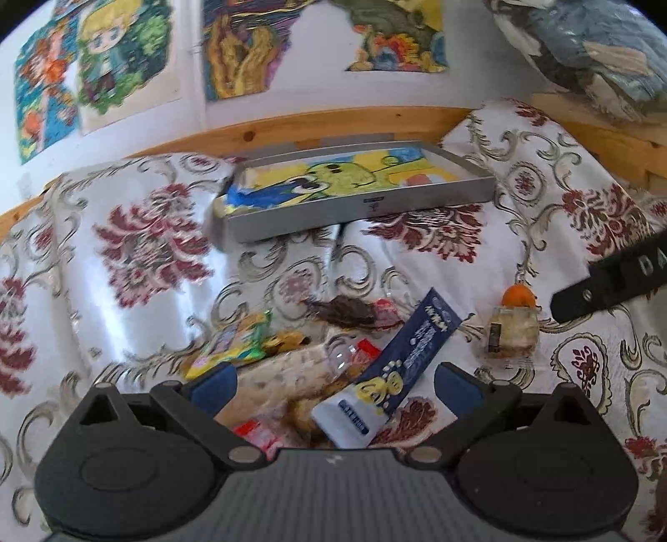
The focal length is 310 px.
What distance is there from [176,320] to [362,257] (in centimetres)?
19.6

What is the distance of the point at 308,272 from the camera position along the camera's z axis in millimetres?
301

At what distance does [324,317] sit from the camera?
10.32 inches

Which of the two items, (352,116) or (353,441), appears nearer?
(353,441)

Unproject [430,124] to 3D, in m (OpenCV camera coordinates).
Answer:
(0.189, -0.332, 0.539)

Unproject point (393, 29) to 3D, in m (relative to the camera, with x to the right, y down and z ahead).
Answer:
(0.123, -0.559, 0.482)

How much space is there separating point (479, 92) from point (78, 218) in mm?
824

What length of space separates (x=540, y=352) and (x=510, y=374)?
0.123ft

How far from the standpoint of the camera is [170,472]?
0.05 m

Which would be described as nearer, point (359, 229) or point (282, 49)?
point (359, 229)

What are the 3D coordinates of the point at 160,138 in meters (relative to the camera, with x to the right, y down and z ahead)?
(-0.369, -0.316, 0.515)

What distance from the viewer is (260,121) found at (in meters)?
0.49

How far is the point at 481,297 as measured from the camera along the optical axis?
287 millimetres

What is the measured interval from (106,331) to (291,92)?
550 millimetres

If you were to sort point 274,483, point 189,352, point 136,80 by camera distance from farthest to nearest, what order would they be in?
1. point 136,80
2. point 189,352
3. point 274,483

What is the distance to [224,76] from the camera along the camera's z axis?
0.48 metres

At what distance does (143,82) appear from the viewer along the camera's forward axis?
0.44m

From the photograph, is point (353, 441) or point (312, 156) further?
point (312, 156)

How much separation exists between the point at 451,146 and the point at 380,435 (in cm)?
49.2

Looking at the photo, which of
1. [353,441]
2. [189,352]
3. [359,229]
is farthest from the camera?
[359,229]

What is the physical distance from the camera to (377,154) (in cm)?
54.7

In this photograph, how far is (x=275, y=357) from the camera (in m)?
0.21

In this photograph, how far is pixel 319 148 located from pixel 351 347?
1.380 ft
